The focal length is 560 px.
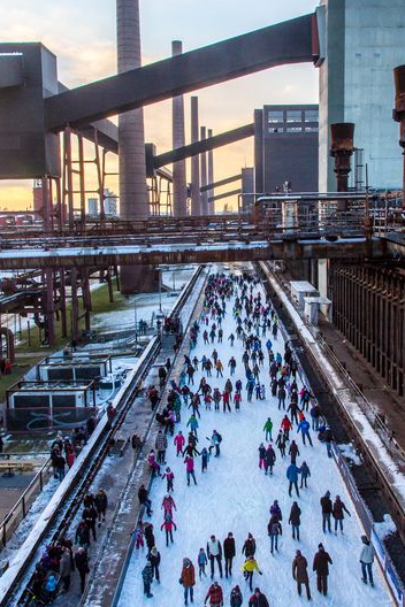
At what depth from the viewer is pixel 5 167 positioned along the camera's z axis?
31.5 m

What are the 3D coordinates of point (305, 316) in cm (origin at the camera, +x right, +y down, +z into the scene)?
(673, 84, 3662)

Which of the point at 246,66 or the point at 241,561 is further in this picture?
the point at 246,66

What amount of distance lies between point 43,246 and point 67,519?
26.4ft

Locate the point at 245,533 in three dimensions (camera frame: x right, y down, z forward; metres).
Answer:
(1.04, 5.50, 13.85)

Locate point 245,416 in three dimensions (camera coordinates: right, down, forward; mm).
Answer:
(1638, 4247, 21495)

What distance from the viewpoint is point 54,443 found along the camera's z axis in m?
19.6

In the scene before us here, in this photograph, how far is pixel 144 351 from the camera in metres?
30.3

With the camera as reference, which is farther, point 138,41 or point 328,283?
point 138,41

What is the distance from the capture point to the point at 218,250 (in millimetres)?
16360

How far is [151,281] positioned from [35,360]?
976 inches

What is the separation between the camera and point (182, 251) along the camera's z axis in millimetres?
16442

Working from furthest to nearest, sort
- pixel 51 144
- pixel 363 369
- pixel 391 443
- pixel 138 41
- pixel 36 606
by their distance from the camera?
pixel 138 41 → pixel 51 144 → pixel 363 369 → pixel 391 443 → pixel 36 606

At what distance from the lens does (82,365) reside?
2614 centimetres

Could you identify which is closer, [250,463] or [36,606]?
[36,606]

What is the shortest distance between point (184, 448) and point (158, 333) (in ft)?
52.2

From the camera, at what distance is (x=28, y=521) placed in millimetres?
15205

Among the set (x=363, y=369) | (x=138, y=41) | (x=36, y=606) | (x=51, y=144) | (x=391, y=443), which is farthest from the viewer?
(x=138, y=41)

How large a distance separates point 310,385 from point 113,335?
1831cm

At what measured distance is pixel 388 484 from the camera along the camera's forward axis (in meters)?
14.2

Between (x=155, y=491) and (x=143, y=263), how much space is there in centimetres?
649

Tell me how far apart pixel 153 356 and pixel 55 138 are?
1486 cm

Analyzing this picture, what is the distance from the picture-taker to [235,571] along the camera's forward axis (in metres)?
12.6
